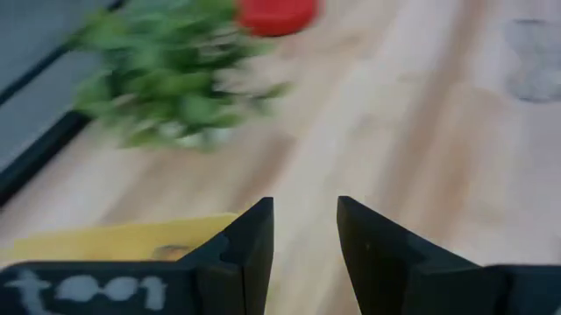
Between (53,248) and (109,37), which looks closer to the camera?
(109,37)

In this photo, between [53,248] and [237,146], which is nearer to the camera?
[53,248]

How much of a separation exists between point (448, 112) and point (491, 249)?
0.512 feet

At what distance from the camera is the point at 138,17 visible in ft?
0.566

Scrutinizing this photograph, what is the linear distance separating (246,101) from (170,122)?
65mm

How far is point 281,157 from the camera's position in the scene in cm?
30.8

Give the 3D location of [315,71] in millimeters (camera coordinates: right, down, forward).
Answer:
(42, -114, 362)

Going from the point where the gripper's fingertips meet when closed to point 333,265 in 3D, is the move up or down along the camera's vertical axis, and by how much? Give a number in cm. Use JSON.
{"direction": "down", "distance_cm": 7.7}

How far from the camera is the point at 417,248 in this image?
0.066 m

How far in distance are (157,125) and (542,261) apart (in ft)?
1.156

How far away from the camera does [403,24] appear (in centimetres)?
39.9

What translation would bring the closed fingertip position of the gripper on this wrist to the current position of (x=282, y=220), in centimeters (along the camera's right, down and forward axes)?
(-1.0, 4.0, 16.8)

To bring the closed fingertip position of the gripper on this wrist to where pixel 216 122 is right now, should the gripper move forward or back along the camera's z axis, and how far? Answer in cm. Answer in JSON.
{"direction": "forward", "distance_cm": 10.2}

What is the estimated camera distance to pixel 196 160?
308mm

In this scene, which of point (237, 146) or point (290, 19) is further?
point (290, 19)

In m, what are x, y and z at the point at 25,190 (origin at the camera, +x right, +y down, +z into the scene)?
(-0.269, 0.032, 0.295)

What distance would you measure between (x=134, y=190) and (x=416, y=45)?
0.392 m

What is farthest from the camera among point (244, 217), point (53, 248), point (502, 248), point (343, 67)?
point (343, 67)

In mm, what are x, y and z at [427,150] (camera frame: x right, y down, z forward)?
(159, -11, 309)

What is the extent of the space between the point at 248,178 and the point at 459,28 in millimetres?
362

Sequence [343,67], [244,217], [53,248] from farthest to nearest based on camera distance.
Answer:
[343,67] → [53,248] → [244,217]

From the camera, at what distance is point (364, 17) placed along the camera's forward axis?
40.5 centimetres

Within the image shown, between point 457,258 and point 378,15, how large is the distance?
42.8 cm

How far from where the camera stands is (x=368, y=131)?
1.052 ft

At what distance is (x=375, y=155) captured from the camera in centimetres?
30.7

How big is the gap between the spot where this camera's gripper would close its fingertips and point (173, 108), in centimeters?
13.6

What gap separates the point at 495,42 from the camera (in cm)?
38.0
